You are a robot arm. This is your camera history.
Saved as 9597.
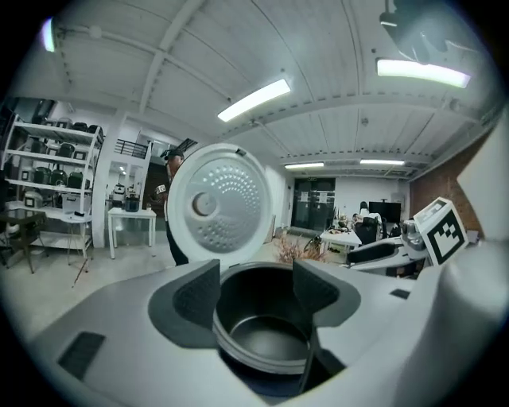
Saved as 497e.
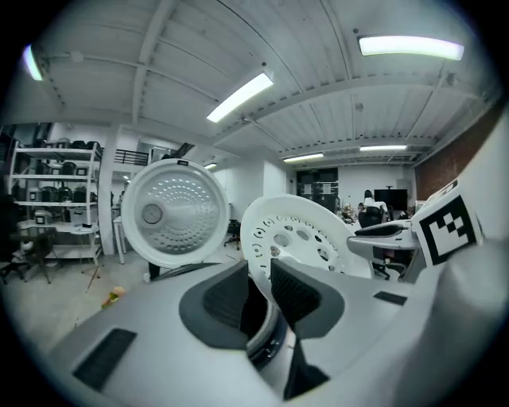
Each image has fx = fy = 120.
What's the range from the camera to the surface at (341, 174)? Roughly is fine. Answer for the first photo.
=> 4.0 m
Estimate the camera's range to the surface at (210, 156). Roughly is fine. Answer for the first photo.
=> 0.2 m
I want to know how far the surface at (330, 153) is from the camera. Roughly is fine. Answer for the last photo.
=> 3.6 m
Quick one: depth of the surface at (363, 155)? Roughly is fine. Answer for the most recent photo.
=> 3.0 m
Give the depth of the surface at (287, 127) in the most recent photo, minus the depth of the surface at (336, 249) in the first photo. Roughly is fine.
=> -0.6 m
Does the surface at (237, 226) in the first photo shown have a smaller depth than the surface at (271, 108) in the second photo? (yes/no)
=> yes
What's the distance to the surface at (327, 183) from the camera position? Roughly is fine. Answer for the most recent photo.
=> 4.5 m
